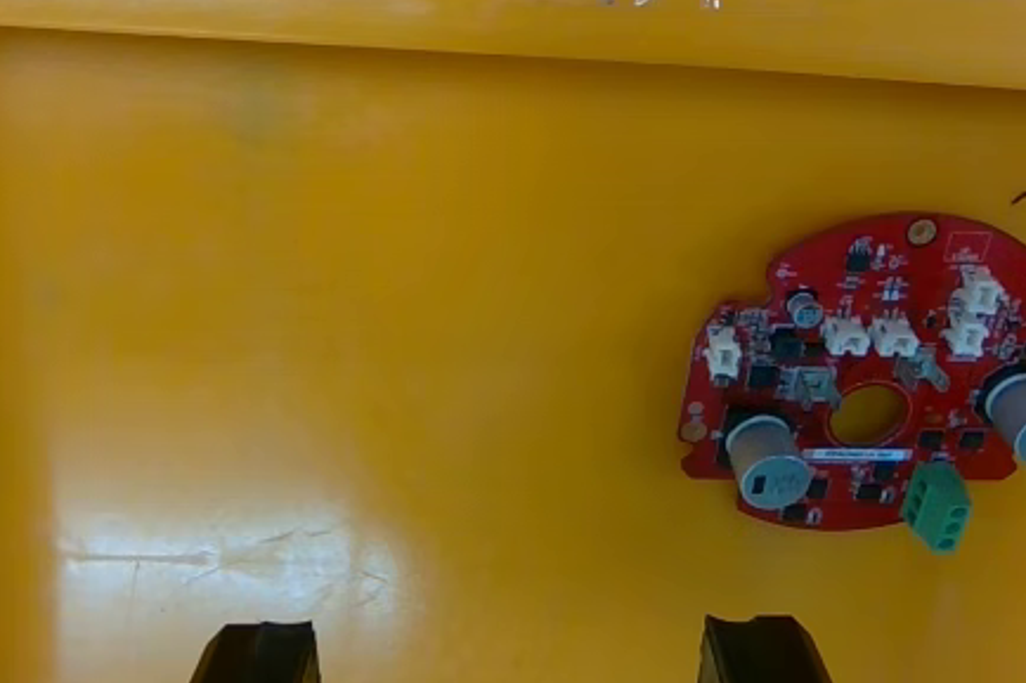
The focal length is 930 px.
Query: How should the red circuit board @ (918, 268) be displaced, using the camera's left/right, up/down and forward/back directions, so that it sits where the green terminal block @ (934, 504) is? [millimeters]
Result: right: 12; down: 59; forward: 19
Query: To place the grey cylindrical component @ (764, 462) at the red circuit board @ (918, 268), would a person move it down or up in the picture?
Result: up
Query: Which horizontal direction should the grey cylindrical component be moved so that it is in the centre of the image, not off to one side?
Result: left
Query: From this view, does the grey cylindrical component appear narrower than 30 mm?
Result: yep
